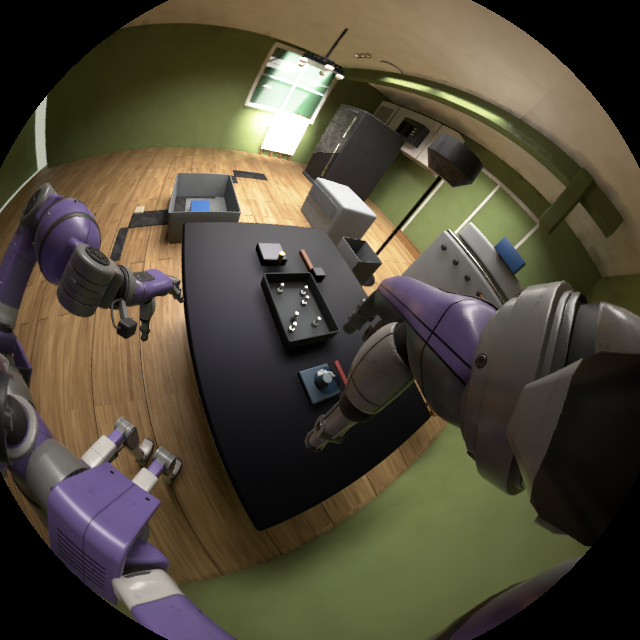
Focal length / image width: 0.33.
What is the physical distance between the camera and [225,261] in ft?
2.656

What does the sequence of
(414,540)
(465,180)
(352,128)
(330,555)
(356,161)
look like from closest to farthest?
(414,540) → (330,555) → (465,180) → (352,128) → (356,161)

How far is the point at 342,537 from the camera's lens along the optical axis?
31.97 inches

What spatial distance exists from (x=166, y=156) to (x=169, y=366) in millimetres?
4172

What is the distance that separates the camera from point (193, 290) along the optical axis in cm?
67.3

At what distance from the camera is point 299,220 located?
2776 millimetres

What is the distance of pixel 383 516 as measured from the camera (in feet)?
2.947

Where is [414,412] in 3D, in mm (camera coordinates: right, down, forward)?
(417, 409, 818)

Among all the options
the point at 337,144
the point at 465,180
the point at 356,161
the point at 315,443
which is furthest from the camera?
the point at 356,161

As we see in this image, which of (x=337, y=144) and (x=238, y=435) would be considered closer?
(x=238, y=435)

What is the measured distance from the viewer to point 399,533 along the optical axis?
663 millimetres

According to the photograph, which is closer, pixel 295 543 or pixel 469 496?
pixel 469 496

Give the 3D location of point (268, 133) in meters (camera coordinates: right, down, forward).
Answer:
(-1.196, -4.332, 3.514)

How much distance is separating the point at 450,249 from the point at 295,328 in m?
2.691

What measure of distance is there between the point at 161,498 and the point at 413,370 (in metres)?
1.494

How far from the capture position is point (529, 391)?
20 mm

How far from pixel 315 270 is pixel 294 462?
75.9 cm

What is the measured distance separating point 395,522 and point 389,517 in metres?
0.089

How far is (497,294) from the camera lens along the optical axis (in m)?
2.021

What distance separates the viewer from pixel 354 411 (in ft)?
0.333

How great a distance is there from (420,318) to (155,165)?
14.534 ft

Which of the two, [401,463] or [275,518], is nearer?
[275,518]

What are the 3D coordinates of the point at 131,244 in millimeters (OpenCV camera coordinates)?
(-1808, -724, 1387)
